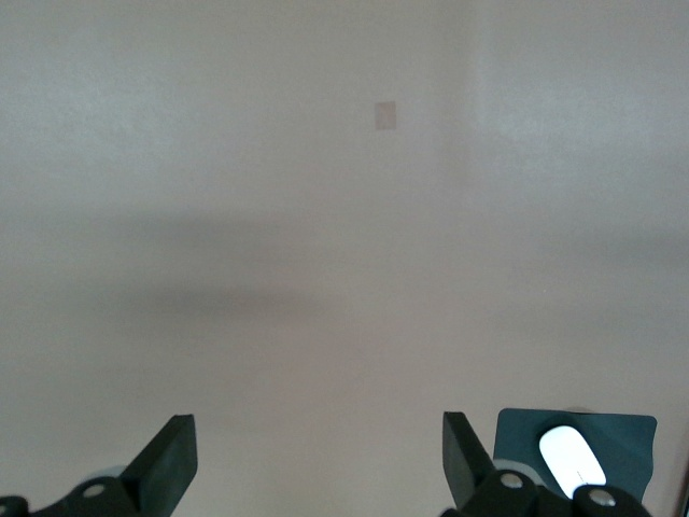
Input: How far do you reckon the spot at (210, 309) is from the spot at (478, 69)?
A. 844 mm B. 420 mm
Output: B.
Input: Of the spot at (478, 69) and the spot at (628, 432), which one is farther from the camera?
A. the spot at (478, 69) B. the spot at (628, 432)
Output: B.
Input: Could you estimate how far the spot at (539, 169) is from the camera?
A. 471 mm B. 758 mm
Output: A.
Input: What is the distance between the camera and the spot at (210, 309)?
A. 523 mm B. 282 mm
Output: A.
Input: What's the depth to the spot at (422, 46)?
A. 448 mm B. 272 mm
Output: A.
Input: From where this photo was taken, how far away is the spot at (72, 288)?
A. 247 mm B. 1110 mm C. 523 mm D. 2354 mm
Output: C.
